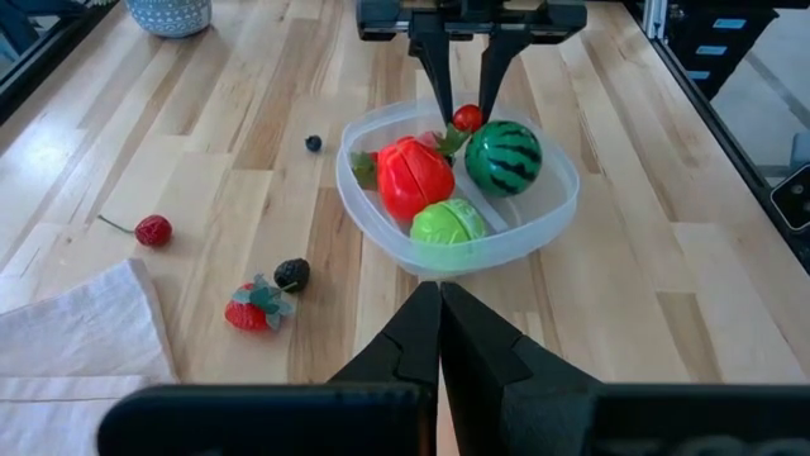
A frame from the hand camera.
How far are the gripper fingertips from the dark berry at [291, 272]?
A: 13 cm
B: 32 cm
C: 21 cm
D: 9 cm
C
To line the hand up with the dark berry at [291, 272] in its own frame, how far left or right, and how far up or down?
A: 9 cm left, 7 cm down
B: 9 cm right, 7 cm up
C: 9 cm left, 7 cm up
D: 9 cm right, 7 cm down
A
